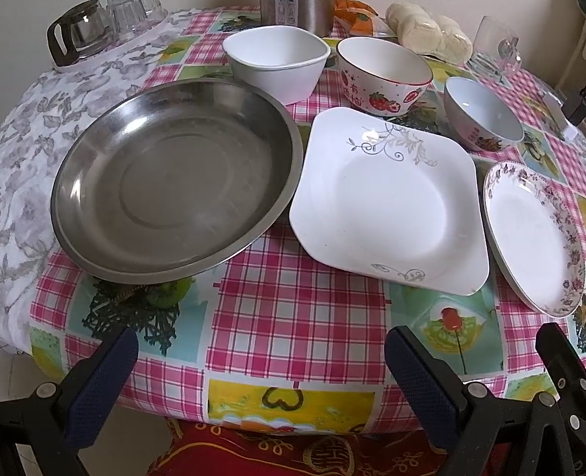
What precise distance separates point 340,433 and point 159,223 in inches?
8.66

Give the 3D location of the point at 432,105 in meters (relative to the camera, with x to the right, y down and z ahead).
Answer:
(0.191, -0.176, 0.332)

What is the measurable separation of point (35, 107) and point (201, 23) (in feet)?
1.12

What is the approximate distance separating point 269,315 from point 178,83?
0.858ft

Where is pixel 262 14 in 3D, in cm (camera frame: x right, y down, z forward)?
(-3.8, -37.7, 38.4)

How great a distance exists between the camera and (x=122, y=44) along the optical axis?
36.9 cm

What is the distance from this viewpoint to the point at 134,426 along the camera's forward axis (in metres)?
0.66

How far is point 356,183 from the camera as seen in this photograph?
0.25m

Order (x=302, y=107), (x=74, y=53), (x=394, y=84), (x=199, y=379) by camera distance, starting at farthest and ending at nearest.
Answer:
(x=74, y=53) > (x=302, y=107) > (x=394, y=84) > (x=199, y=379)

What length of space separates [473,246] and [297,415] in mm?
188

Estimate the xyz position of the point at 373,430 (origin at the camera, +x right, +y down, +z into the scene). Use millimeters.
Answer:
(62, 137, 172)

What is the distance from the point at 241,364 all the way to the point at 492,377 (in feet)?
0.66

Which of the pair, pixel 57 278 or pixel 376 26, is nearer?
pixel 57 278

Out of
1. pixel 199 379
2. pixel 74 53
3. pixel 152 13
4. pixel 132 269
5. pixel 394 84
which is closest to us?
pixel 199 379

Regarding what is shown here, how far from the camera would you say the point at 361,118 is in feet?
0.87

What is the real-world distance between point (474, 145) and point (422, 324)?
0.22 m

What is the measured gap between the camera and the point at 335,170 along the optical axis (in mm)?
253

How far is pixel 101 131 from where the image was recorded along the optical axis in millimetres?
246

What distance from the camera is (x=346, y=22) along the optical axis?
1.318 feet

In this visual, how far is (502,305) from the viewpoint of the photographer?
0.697ft

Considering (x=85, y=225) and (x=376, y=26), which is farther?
(x=376, y=26)

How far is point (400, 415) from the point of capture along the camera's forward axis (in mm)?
169

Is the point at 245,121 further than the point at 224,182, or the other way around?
the point at 245,121
